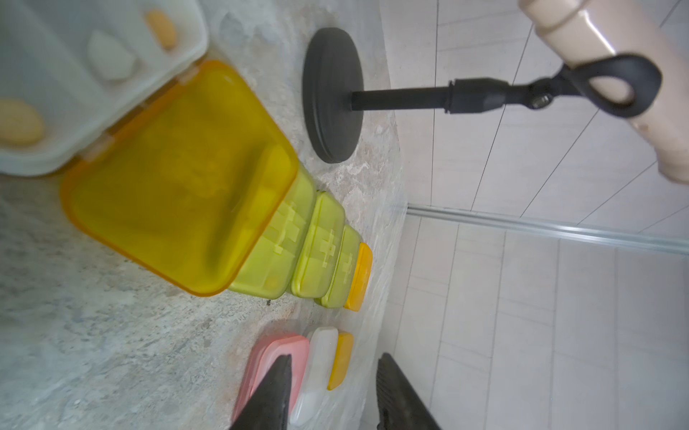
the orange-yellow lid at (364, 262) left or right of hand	Right.
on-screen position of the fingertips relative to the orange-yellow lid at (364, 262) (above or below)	Below.
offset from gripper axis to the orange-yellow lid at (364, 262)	1.7 inches right / 4.6 inches down.
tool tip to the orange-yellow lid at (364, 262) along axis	9.1 inches.
